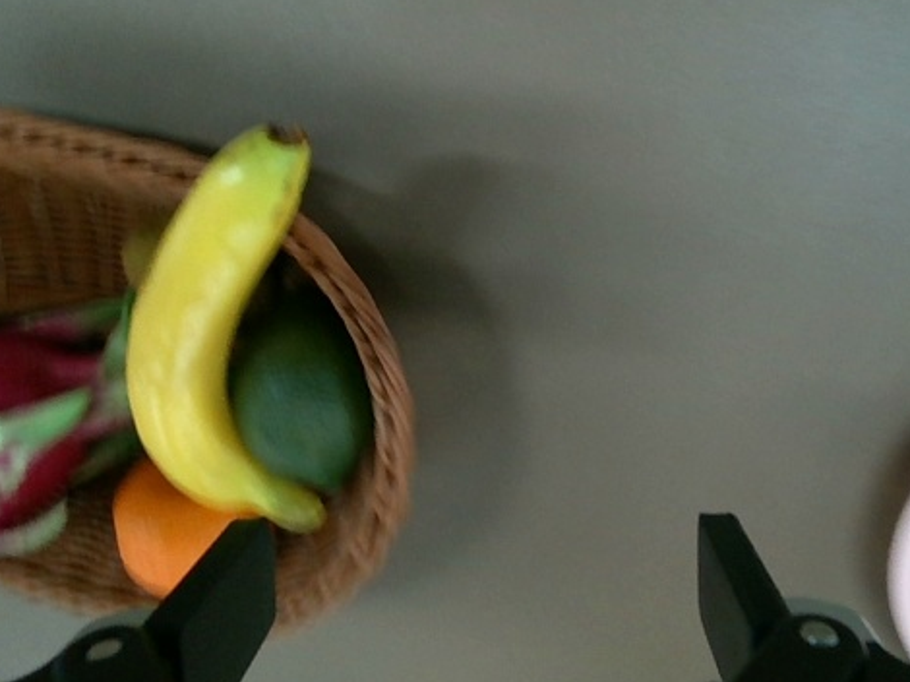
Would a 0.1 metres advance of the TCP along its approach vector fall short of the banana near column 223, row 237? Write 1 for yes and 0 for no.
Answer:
1
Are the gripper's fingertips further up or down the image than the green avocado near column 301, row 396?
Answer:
Down
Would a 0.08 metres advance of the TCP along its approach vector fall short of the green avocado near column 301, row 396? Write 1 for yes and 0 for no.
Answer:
1
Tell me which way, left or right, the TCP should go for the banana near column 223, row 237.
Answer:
Left
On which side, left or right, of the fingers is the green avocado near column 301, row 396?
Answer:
Left
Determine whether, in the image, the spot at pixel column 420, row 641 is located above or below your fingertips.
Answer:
Below
